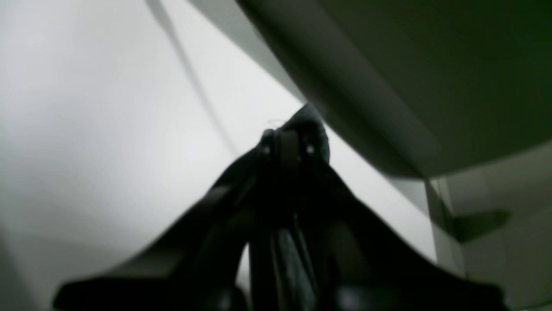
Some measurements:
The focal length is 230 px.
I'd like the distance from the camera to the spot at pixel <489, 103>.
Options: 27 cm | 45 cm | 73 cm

45 cm

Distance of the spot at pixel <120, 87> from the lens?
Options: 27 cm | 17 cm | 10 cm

27 cm

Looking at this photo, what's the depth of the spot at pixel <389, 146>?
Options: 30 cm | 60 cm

60 cm

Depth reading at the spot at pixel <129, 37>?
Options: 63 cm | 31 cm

31 cm

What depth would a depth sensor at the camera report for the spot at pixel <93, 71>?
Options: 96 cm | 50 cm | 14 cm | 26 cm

26 cm

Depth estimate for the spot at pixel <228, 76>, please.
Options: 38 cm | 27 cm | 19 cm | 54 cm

38 cm

